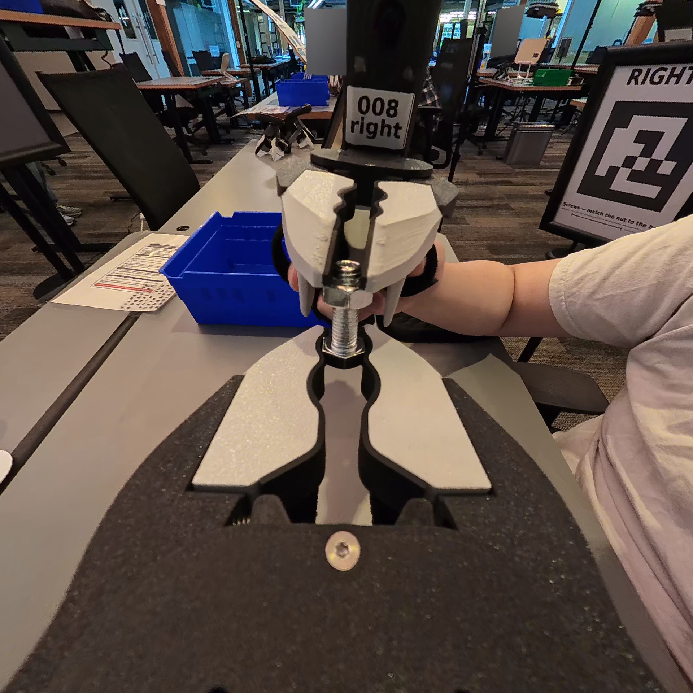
The framed sign located at [630, 150] sits 20.7 in from the camera.
In the real scene, the silver bolt located at [344, 327] and the framed sign located at [630, 150] are separated by 29.5 in, point to point.
Of the printed sheet located at [127, 273] and the point at [404, 126], the one farther from the camera is the printed sheet located at [127, 273].
